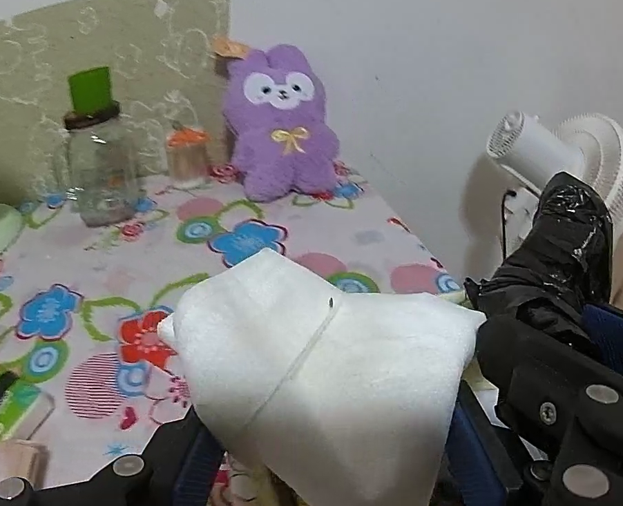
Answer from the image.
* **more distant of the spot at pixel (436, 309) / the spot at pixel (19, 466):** the spot at pixel (19, 466)
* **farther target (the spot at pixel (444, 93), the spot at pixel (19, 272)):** the spot at pixel (444, 93)
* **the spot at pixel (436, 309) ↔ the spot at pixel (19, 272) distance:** 18 inches
